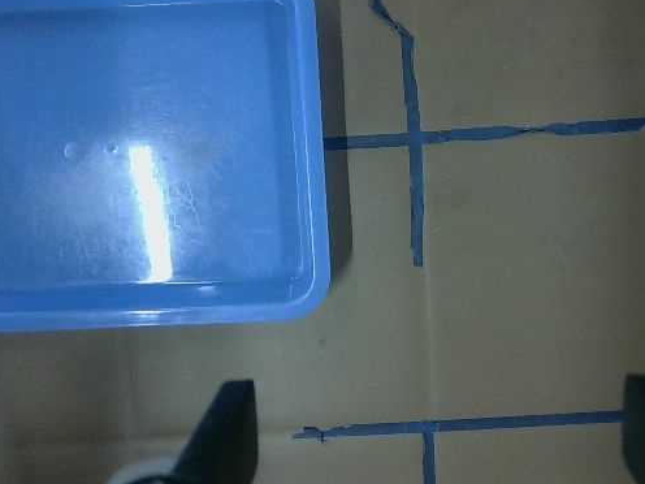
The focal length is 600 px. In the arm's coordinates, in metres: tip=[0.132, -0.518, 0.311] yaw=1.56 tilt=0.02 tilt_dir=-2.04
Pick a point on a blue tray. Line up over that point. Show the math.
Blue tray: at (150, 173)
Going straight down, the gripper lands at: (415, 212)
Error right in the picture: about -0.206 m
Error up in the picture: about 0.035 m
Picture right, in the arm's axes = (cos(yaw), sin(yaw)) = (cos(1.56), sin(1.56)) = (0.011, 1.000)
Picture up, in the arm's axes = (-sin(yaw), cos(yaw)) = (-1.000, 0.011)
Move = error right * picture right + error up * picture up = -0.206 * (0.011, 1.000) + 0.035 * (-1.000, 0.011) = (-0.037, -0.206) m
New position = tip + move = (0.132, -0.518) + (-0.037, -0.206) = (0.095, -0.724) m
Length of the move = sqrt((-0.037)^2 + (-0.206)^2) = 0.209 m
Lined up to begin with (within 0.02 m)? 0.209 >= 0.02, so no
